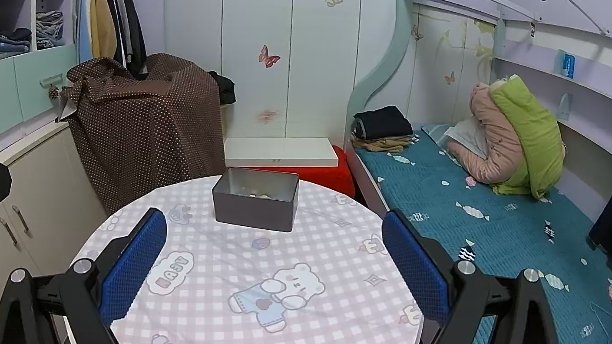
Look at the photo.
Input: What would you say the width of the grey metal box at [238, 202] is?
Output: 14.6 centimetres
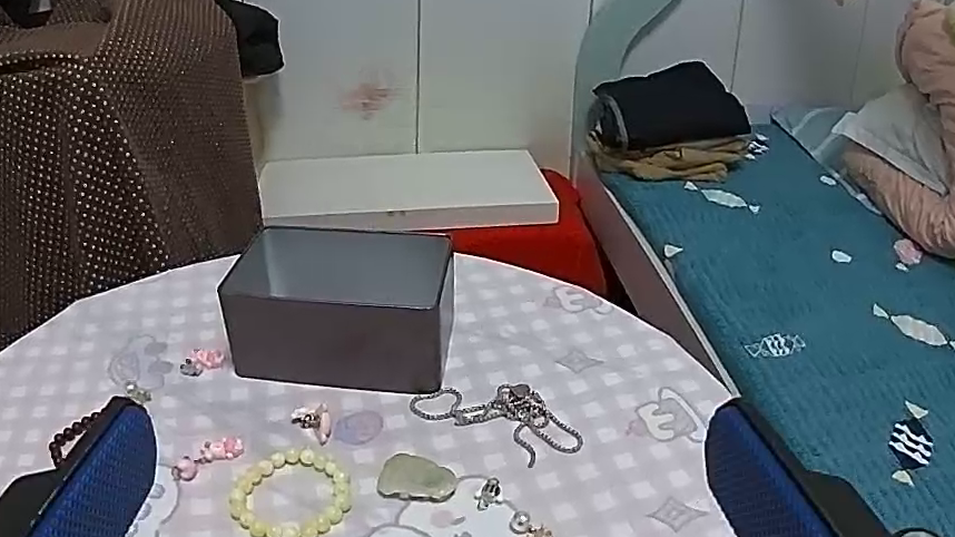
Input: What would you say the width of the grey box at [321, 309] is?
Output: 14.7 centimetres
